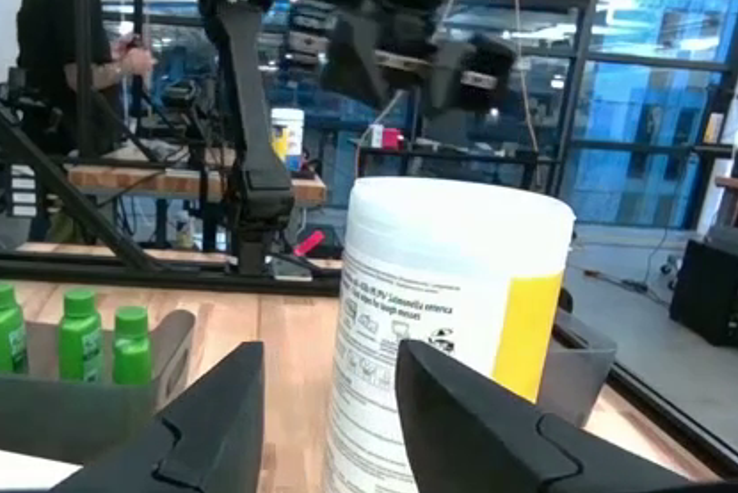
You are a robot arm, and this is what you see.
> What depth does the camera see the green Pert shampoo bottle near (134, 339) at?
39.7 cm
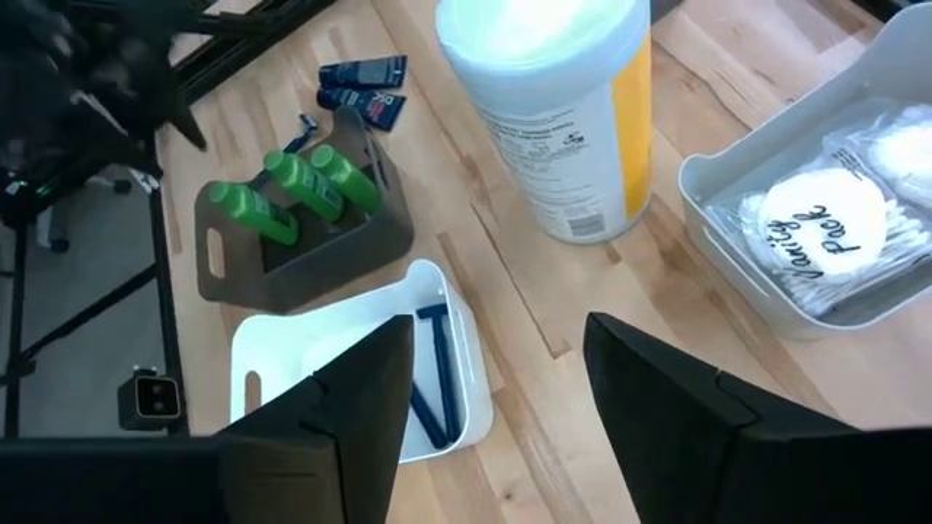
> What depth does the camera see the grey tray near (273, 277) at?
40.3 cm
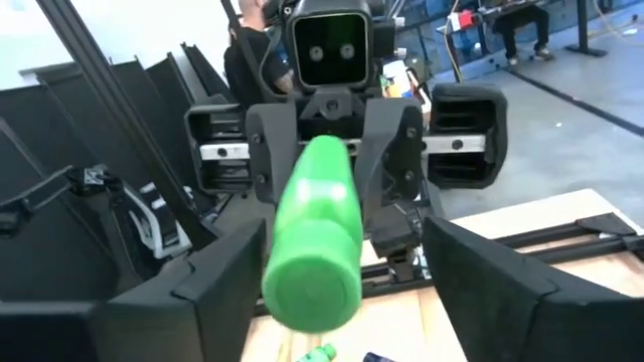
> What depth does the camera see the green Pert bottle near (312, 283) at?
6.8 cm
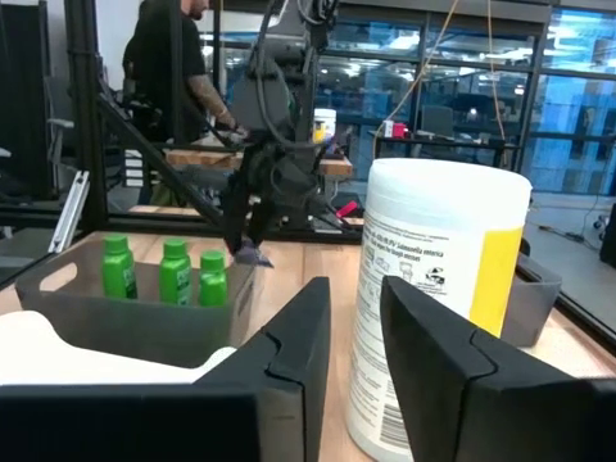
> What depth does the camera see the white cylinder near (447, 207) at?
24.4 cm
